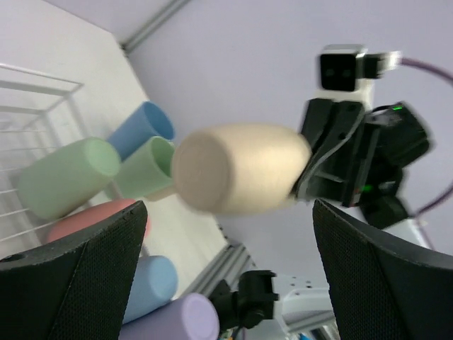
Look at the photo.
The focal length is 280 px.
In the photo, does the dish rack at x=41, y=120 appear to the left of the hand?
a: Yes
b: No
a: Yes
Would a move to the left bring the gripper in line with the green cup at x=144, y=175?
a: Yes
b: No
a: Yes
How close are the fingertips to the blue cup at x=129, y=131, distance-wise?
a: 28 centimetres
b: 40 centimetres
b: 40 centimetres
